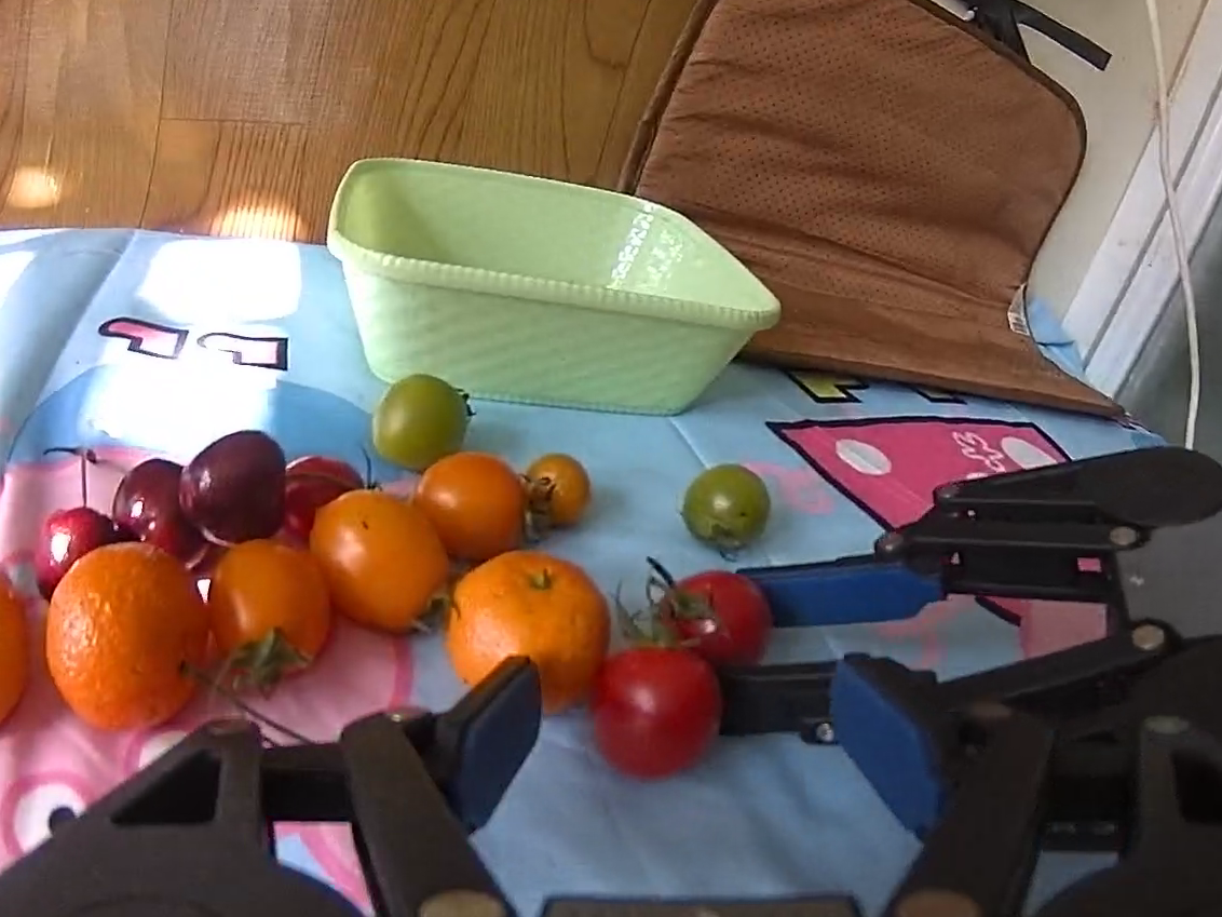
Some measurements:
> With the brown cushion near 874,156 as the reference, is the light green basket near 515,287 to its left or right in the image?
Left
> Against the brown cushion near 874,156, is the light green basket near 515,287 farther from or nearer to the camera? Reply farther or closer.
Closer
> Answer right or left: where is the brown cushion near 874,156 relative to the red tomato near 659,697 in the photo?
Right
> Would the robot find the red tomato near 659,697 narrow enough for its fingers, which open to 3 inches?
Yep
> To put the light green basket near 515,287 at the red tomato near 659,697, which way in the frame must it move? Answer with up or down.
Down
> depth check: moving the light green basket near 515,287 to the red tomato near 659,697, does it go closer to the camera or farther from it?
Closer
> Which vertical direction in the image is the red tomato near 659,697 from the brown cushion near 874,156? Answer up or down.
Down
